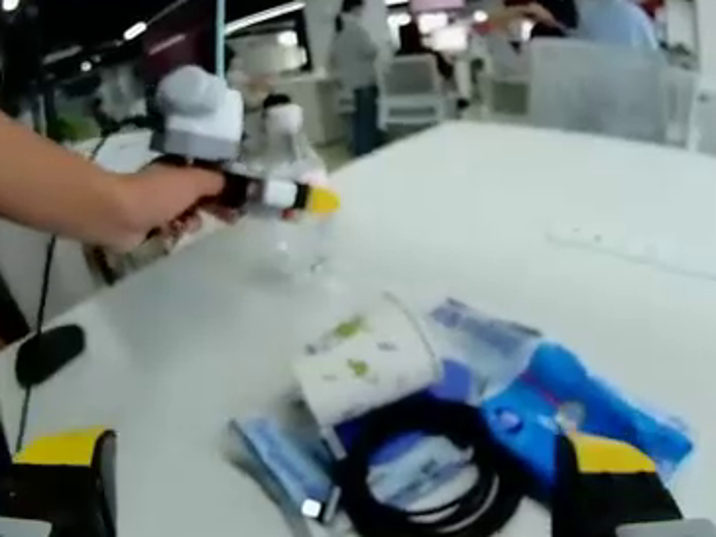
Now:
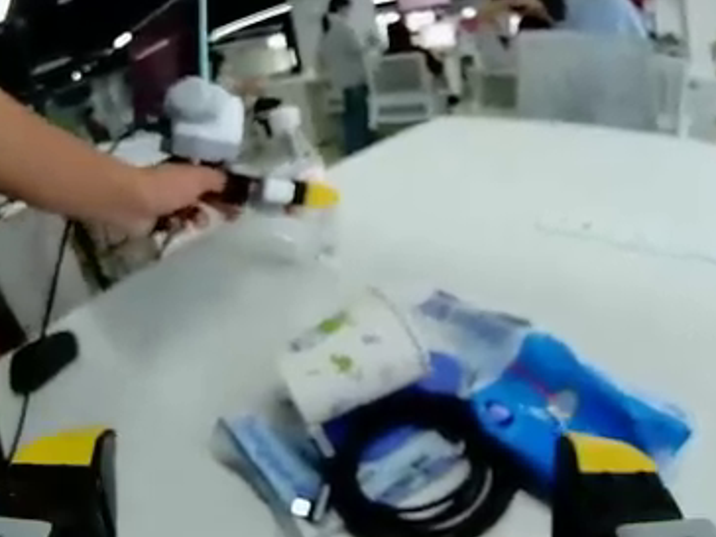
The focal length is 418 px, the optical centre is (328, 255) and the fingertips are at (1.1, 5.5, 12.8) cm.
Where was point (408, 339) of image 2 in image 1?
[422, 346]
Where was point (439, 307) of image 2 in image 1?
[450, 315]
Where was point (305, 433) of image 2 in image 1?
[317, 435]
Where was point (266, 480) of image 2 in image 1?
[277, 481]
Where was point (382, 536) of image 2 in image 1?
out of view
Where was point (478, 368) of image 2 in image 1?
[489, 377]
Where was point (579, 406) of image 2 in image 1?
[586, 416]
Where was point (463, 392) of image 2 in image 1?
[473, 399]
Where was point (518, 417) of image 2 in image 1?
[526, 425]
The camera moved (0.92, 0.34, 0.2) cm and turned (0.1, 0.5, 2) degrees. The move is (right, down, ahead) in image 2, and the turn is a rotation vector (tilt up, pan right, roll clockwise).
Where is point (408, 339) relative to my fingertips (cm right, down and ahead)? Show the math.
Match in image 1: (422, 346)
Lens distortion: too large to triangulate
Depth by eye ≈ 24.0 cm
Right of the camera ≈ 4.7 cm
Down from the camera ≈ 5.0 cm
Offset = (right, down, depth) - fingertips = (4.7, 5.0, 24.0) - (1.1, 5.5, 12.8) = (3.6, -0.5, 11.2) cm
Would closing now pinch that exact spot? no
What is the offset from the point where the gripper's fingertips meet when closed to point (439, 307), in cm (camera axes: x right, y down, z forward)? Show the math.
Match in image 1: (450, 315)
Lens distortion: small
With the camera's turn undone = (450, 315) rotated by (-0.1, -0.5, -2) degrees = (448, 311)
Shift in x = 448 - 439 = 9 px, too small to triangulate
Depth by eye ≈ 33.7 cm
Right of the camera ≈ 9.2 cm
Down from the camera ≈ 4.4 cm
Offset = (right, down, depth) - fingertips = (9.2, 4.4, 33.7) - (1.1, 5.5, 12.8) = (8.1, -1.1, 20.9) cm
Would closing now pinch that exact spot? no
